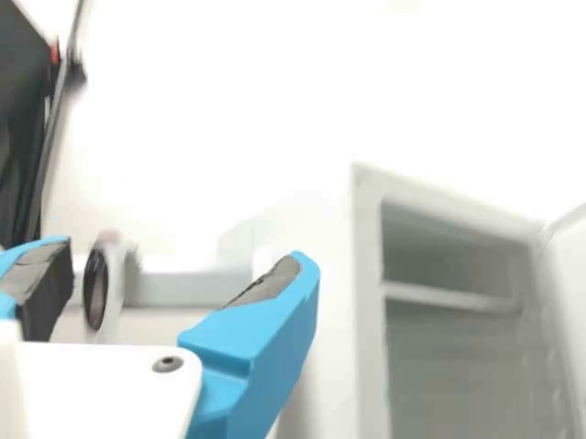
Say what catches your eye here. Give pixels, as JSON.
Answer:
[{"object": "blurred pipette", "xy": [113, 285]}]

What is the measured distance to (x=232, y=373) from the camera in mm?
72
